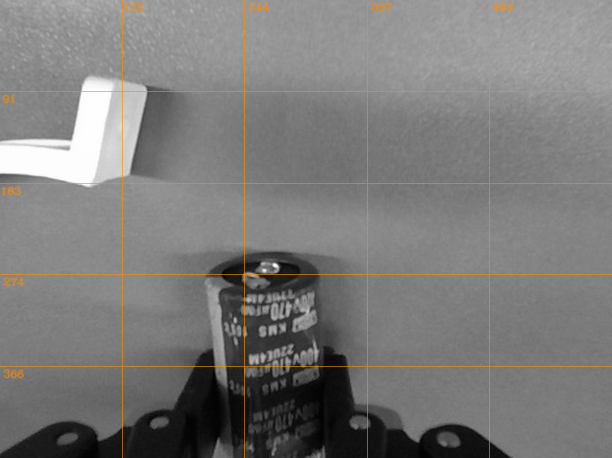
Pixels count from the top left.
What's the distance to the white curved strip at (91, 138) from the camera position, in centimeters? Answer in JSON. {"estimate_cm": 11.4}
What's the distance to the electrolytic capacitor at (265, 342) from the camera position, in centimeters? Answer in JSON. {"estimate_cm": 12.8}
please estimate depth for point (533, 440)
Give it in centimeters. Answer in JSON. {"estimate_cm": 17.3}
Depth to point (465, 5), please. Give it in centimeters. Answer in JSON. {"estimate_cm": 13.2}
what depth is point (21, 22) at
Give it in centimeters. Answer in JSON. {"estimate_cm": 13.0}
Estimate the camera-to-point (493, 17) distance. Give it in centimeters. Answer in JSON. {"estimate_cm": 13.3}
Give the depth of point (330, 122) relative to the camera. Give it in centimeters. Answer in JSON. {"estimate_cm": 14.0}
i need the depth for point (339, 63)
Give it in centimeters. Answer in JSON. {"estimate_cm": 13.5}
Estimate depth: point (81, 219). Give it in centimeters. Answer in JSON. {"estimate_cm": 14.6}
